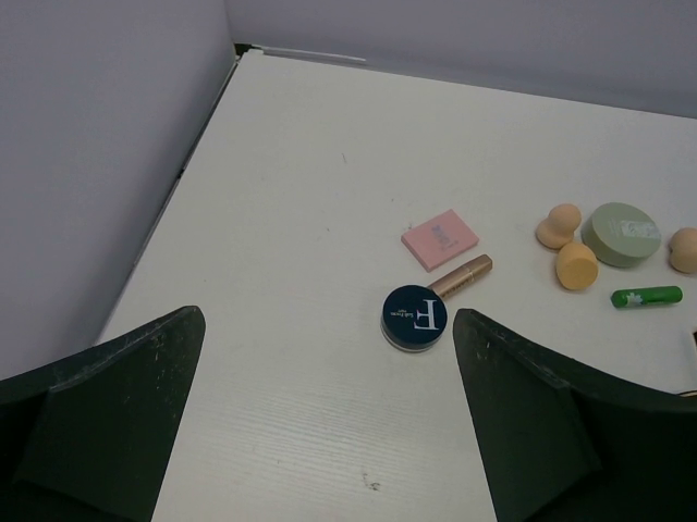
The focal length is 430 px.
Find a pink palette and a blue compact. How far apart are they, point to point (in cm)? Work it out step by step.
Pink palette: pixel (440, 238), depth ~ 48.0 cm
Blue compact: pixel (415, 314), depth ~ 41.3 cm
Offset in the image plane ~ 8.8 cm
Depth offset = 48.0 - 41.3 = 6.7 cm
Total distance = sqrt(offset in the image plane**2 + depth offset**2) = sqrt(8.8**2 + 6.7**2) = 11.1 cm
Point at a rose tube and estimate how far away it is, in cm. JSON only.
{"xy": [461, 275], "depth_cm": 44.4}
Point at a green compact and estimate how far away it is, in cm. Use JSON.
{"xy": [622, 233], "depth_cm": 46.6}
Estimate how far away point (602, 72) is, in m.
0.611
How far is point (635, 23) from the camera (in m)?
0.547
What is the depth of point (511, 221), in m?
0.504
